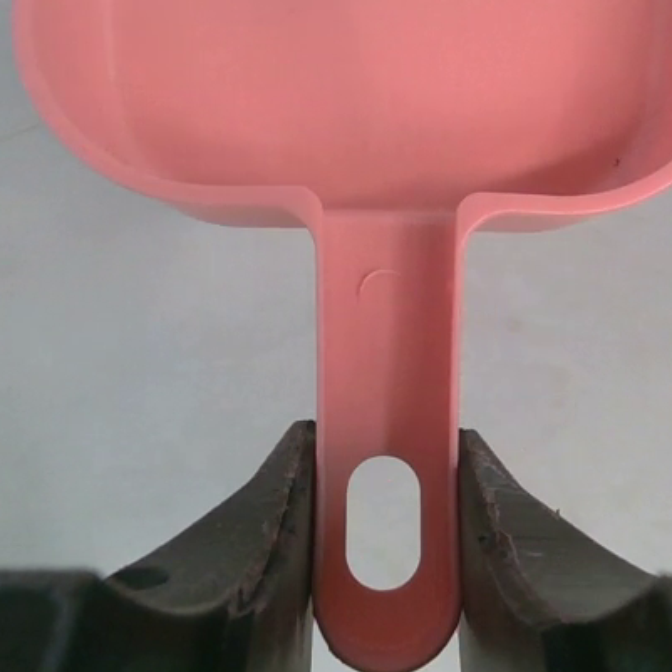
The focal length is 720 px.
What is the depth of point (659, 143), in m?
0.152
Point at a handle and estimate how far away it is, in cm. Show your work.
Pixel: (387, 253)
Edge pixels: (317, 444), (456, 444)
Size in pixels = 456 - 317 = 139 px
Physical size ≈ 2.5 cm
Distance = focal length * physical size / size in pixels = 720 * 2.5 / 139 = 12.9 cm
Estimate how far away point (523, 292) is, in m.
0.309
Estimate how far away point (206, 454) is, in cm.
29.3
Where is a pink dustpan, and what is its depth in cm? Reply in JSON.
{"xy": [392, 103], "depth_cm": 15.8}
